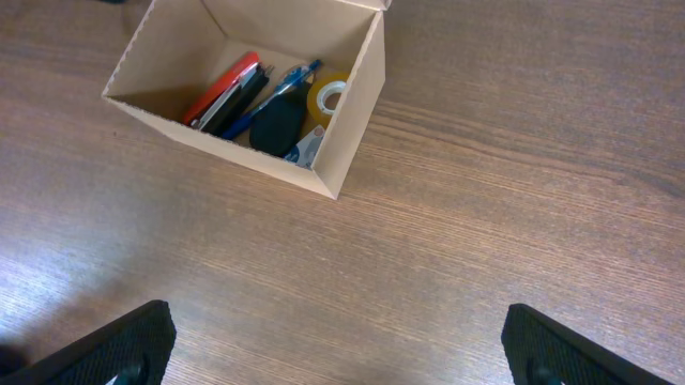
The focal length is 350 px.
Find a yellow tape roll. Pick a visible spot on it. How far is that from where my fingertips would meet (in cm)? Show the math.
Where the fingertips would meet: at (338, 318), depth ≈ 9.5 cm
Yellow tape roll: at (329, 86), depth ≈ 34.0 cm
Forward = object depth - fingertip depth = 34.0 - 9.5 = 24.5 cm
Right of the fingertips ≈ -1.0 cm
Down from the fingertips ≈ -13.8 cm
Distance = √(forward² + right² + down²) = √(24.5² + (-1.0)² + (-13.8)²) = 28.1 cm
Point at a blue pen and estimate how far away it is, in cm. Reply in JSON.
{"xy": [295, 78], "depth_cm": 35.5}
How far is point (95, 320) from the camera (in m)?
0.35
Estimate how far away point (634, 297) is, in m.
0.28
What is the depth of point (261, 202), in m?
0.35
